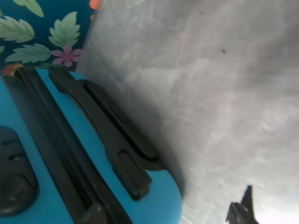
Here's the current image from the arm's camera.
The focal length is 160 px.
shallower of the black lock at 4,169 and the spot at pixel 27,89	black lock at 4,169
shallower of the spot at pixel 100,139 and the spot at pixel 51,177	spot at pixel 51,177
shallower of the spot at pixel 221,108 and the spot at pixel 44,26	spot at pixel 221,108
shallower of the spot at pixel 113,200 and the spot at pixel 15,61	spot at pixel 113,200
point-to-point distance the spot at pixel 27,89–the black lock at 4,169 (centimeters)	11
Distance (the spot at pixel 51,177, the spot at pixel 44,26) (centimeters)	24
